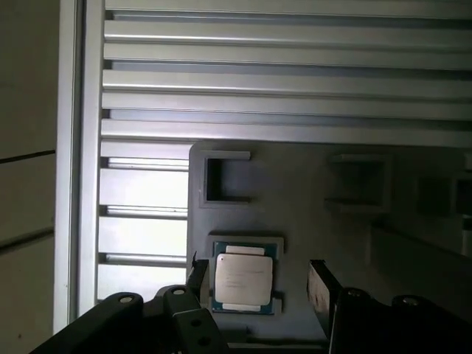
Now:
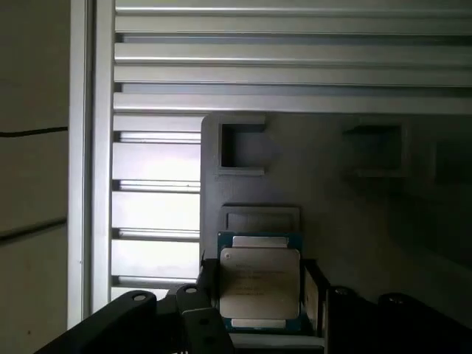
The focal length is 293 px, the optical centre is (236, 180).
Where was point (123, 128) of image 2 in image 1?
[111, 154]
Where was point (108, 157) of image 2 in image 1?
[95, 183]
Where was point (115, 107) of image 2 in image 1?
[103, 133]
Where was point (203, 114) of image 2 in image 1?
[191, 142]
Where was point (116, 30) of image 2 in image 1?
[104, 57]
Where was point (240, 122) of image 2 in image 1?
[226, 157]
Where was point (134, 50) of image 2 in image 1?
[123, 77]
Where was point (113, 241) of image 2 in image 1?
[99, 266]
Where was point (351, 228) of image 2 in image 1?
[334, 258]
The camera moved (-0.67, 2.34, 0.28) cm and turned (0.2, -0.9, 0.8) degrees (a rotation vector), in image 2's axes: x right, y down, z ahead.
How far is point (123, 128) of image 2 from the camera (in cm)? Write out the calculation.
Same point in image 1: (111, 154)
Lens distortion: small
With the camera's turn undone = (111, 154) rotated by (-0.2, 0.9, -0.8) degrees = (116, 157)
Shift in y = 157 - 128 = 29 px
Pixels from centre = 157 - 180 = -23 px
Depth = (focal length * move down - pixels from centre * move ahead) / shift = (293 * 2.34 - (-23) * 0.28) / 29 = (685.62 - (-6.44)) / 29 = 692.06 / 29 = 23.9 cm
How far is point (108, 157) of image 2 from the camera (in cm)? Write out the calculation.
Same point in image 1: (95, 183)
Lens distortion: small
With the camera's turn undone = (95, 183) rotated by (-0.2, 0.9, -0.8) degrees = (101, 186)
Shift in y = 186 - 157 = 29 px
Pixels from centre = 186 - 180 = 6 px
Depth = (focal length * move down - pixels from centre * move ahead) / shift = (293 * 2.34 - 6 * 0.28) / 29 = (685.62 - 1.68) / 29 = 683.94 / 29 = 23.6 cm
